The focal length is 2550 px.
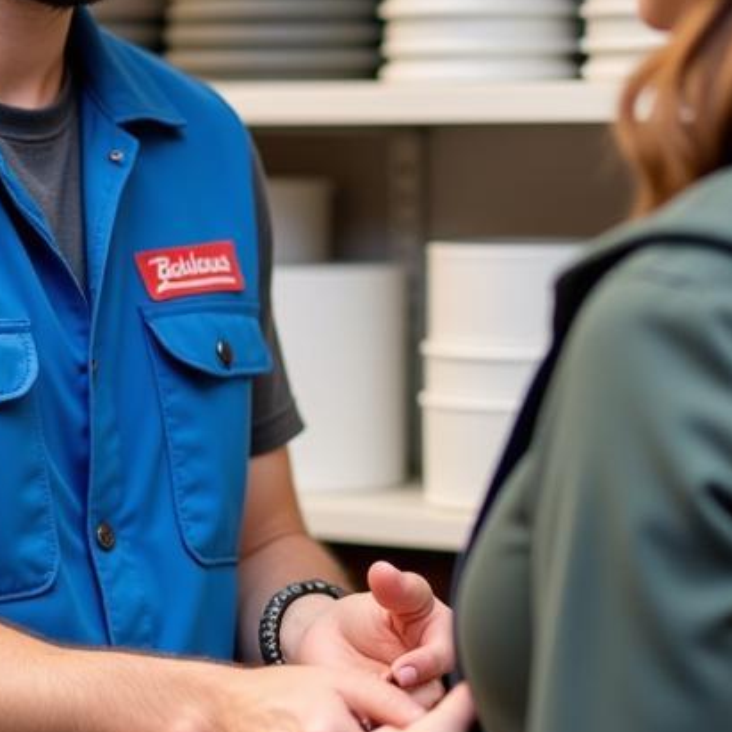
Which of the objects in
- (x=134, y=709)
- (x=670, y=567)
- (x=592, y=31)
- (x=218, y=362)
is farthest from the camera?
(x=592, y=31)

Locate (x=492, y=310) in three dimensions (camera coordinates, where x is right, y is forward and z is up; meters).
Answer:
(0.12, 2.38, 0.05)

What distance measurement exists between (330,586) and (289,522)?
0.33ft

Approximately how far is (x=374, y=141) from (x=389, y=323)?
0.38 m

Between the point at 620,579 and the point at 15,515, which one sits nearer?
the point at 620,579

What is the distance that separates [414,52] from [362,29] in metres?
0.11

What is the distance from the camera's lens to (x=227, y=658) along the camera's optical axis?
1.83 meters

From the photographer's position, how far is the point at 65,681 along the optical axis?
1.53m

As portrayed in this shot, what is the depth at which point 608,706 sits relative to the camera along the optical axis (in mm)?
847

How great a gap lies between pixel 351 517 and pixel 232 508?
637 mm

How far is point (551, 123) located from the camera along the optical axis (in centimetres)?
257

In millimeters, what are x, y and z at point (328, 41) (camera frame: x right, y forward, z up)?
(-37, 2520, 321)

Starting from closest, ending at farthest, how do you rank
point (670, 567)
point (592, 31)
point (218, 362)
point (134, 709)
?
point (670, 567) < point (134, 709) < point (218, 362) < point (592, 31)

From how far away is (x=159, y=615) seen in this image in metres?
1.74

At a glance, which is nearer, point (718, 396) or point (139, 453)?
point (718, 396)

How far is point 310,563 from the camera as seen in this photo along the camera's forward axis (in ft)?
6.35

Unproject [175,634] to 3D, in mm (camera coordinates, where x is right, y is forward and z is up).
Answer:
(-130, 1747, -184)

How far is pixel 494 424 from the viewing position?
7.84ft

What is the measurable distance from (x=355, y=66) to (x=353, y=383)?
1.04 feet

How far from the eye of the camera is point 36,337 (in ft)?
5.55

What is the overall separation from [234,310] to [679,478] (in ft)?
3.46

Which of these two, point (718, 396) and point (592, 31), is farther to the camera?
point (592, 31)

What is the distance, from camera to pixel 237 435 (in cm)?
185
